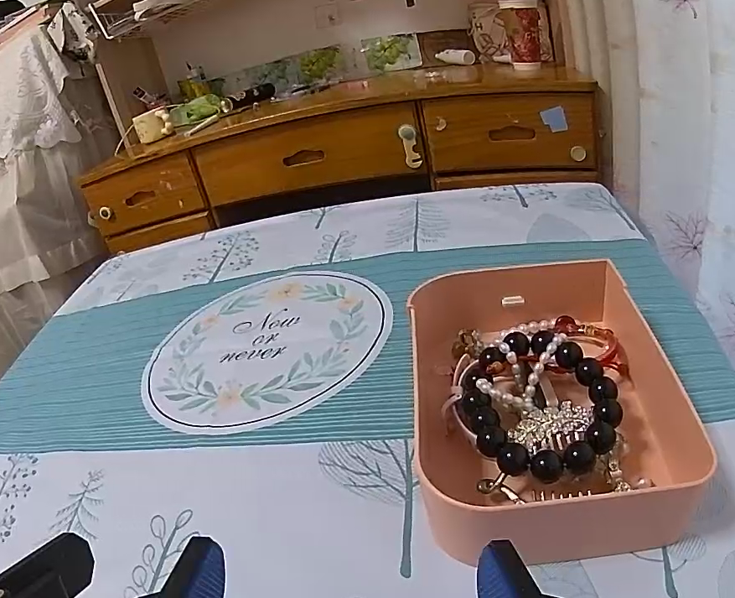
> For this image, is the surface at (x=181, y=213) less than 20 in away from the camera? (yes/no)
no
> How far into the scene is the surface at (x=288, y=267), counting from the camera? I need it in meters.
0.493 m
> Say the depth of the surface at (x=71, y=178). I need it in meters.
1.222 m
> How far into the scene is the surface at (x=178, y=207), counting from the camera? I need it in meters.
1.141 m
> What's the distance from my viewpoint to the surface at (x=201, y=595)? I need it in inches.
3.5 in
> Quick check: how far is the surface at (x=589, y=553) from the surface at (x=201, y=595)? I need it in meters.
0.168 m
